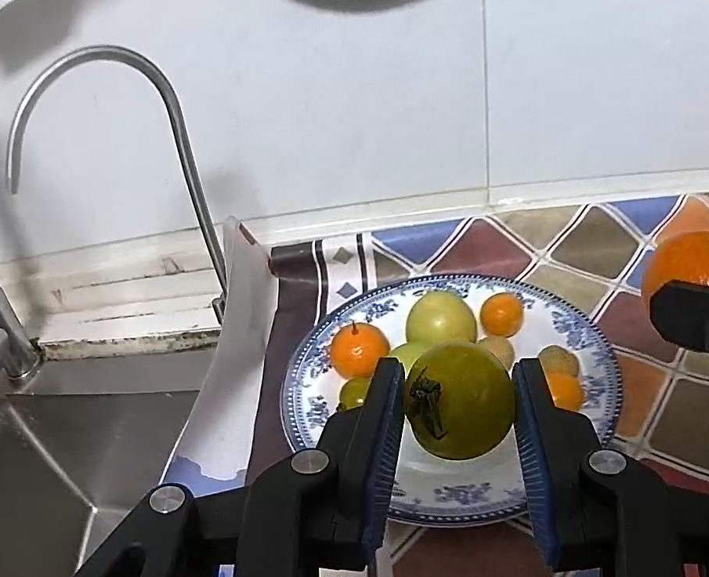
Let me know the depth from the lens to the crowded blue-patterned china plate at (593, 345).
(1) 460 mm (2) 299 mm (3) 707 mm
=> (2) 299 mm
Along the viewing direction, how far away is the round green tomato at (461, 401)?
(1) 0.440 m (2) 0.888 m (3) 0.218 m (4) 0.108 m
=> (4) 0.108 m
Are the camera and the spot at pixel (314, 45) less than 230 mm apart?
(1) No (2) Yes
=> (1) No
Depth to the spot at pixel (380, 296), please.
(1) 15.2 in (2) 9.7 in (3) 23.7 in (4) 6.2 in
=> (1) 15.2 in
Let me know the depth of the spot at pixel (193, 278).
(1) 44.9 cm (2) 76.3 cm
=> (1) 44.9 cm
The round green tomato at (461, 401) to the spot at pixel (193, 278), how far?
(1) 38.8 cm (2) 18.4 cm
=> (1) 38.8 cm
